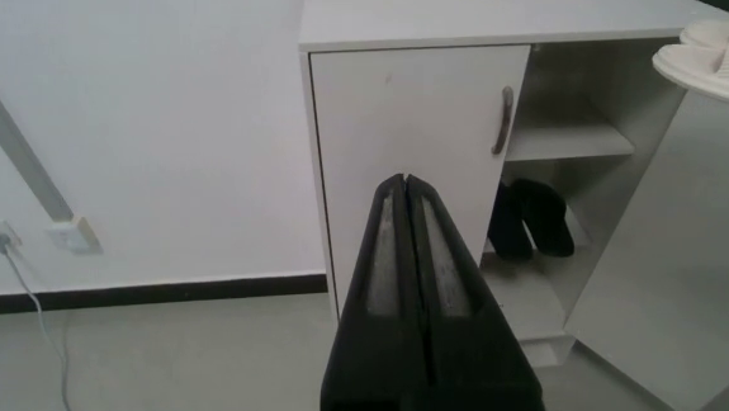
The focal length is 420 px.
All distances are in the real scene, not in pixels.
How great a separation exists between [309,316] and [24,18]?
2.424 feet

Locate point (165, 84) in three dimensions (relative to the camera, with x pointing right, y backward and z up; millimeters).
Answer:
(-319, -671, 195)

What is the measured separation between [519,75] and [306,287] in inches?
28.90

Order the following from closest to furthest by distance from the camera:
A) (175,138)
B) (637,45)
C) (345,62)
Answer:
(345,62) < (637,45) < (175,138)

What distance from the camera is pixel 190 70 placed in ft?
2.16

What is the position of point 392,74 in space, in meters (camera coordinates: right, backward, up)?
(0.027, -0.407, 0.129)

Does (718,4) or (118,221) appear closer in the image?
(718,4)

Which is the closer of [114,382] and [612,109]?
[612,109]

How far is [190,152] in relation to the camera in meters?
0.75

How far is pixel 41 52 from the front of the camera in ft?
2.06

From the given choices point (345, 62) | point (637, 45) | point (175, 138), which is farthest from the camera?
point (175, 138)

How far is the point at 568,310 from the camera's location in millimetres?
801

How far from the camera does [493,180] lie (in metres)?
0.52

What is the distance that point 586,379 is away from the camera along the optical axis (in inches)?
34.39

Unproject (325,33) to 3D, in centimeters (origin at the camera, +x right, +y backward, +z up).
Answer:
(-3.7, -39.4, 16.3)

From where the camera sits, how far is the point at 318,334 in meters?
0.95

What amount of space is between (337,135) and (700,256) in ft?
1.67

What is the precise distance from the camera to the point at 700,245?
540mm

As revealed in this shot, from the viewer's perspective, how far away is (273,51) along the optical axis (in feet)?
2.12

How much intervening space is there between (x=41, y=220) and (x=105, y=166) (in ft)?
0.68

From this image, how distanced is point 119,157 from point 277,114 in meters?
0.30

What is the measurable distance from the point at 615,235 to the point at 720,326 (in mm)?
177

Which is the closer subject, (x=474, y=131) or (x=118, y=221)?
(x=474, y=131)
